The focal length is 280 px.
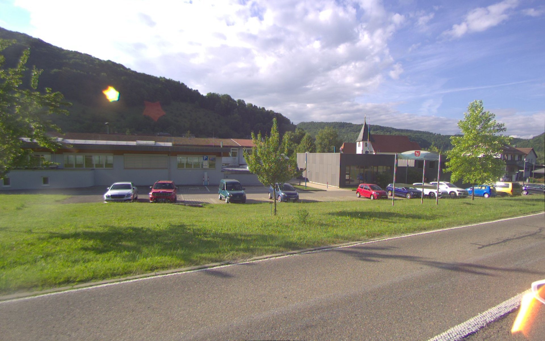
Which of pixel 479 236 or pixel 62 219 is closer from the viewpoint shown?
pixel 479 236

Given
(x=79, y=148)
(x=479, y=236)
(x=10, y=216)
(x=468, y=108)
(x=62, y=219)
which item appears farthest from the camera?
(x=79, y=148)

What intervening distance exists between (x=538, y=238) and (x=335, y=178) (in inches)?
1408

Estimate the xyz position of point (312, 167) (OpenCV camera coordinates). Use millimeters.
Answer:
(6593, -850, 48832)

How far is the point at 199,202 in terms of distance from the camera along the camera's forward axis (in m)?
20.2

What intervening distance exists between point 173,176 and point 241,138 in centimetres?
2920

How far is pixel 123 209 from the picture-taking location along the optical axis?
13458mm

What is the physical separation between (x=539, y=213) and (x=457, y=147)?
1503 centimetres

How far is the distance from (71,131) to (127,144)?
2888 cm

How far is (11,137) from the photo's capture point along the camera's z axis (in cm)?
803

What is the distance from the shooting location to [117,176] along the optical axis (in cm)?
3337

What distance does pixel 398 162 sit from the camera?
163 ft

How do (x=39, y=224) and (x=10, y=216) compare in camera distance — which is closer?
(x=39, y=224)

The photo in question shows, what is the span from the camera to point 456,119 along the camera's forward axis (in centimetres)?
2444

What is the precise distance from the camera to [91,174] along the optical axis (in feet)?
105

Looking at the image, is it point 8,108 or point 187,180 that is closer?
point 8,108

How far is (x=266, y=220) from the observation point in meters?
10.1

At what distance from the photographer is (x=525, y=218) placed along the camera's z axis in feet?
30.8

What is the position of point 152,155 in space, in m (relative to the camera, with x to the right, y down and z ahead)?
(-15.12, -2.08, 34.59)

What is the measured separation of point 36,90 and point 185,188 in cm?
2302

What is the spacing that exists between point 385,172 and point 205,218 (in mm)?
37216

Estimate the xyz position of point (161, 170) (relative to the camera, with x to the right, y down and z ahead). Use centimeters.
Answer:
(-1415, -20, 3512)

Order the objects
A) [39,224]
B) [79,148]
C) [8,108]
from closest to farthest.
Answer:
[8,108]
[39,224]
[79,148]
